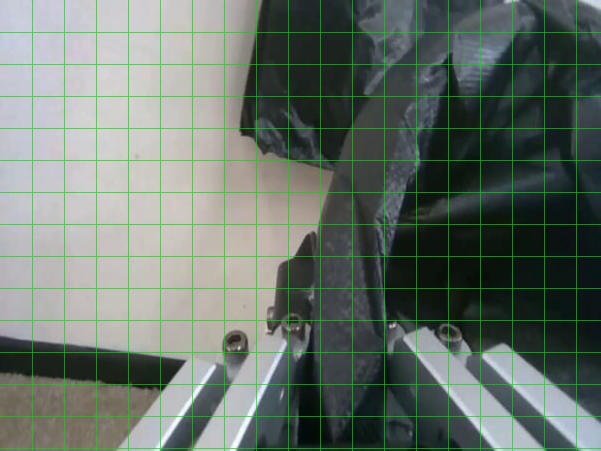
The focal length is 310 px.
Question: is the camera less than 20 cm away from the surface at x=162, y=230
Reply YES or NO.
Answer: NO

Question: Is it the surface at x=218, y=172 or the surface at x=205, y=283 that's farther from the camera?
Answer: The surface at x=205, y=283

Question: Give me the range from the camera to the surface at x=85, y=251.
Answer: 43.6 cm

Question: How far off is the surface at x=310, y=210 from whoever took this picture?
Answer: 48.5 cm

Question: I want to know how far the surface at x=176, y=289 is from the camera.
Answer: 49.4 cm

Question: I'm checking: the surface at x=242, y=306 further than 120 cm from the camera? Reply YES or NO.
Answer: NO

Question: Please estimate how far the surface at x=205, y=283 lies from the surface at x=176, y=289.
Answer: 4.7 cm

